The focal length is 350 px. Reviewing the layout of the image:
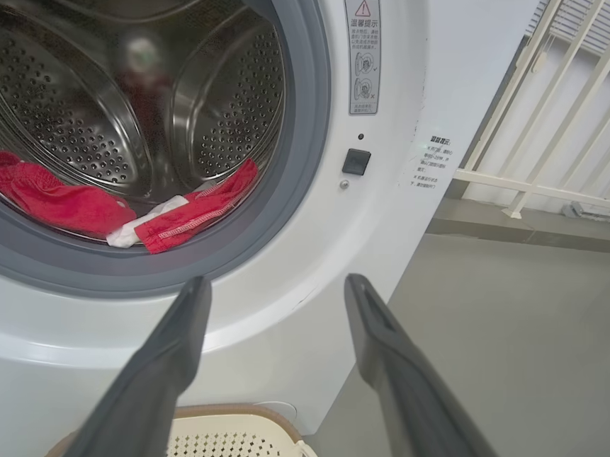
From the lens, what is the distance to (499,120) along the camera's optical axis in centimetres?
145.1

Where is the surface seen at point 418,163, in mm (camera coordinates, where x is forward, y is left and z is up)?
(327, -102, 58)

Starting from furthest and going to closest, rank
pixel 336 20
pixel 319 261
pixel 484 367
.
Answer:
pixel 484 367
pixel 319 261
pixel 336 20

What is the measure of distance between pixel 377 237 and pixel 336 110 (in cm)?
13.6

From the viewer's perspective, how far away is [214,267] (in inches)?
13.72

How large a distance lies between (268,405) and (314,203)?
0.321 m

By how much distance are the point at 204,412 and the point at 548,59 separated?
164.6 centimetres

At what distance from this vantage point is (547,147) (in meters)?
1.543

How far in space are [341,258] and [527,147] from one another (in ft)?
5.024

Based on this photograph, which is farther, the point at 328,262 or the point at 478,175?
the point at 478,175

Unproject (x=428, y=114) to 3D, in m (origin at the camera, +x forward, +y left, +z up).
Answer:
(0.307, -0.104, 0.096)

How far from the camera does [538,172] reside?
157.3cm

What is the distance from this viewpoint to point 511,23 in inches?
10.75

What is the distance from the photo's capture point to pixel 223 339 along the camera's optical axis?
1.265ft

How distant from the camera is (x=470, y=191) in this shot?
5.267 feet

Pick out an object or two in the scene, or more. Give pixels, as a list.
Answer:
- grey rubber ring (311, 123)

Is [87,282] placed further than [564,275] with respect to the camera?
No

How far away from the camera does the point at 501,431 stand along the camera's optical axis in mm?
748
